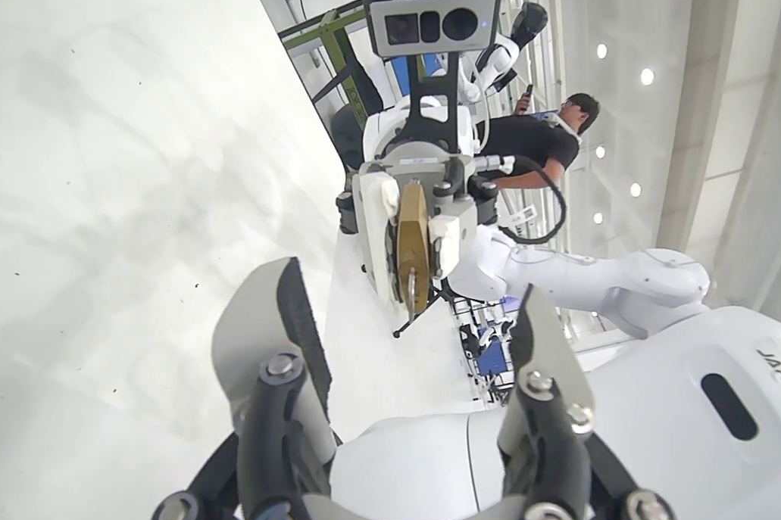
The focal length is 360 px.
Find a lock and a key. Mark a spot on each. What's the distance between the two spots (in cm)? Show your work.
Lock: at (408, 234), depth ≈ 13.6 cm
Key: at (413, 289), depth ≈ 14.8 cm
Gap in the image plane ≈ 2.1 cm
Depth gap = 14.8 − 13.6 = 1.2 cm
Total distance = √(gap in the image plane² + depth gap²) = √(2.1² + 1.2²) = 2.4 cm
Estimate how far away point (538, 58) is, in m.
5.012
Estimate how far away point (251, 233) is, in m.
0.352
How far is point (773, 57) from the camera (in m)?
2.924
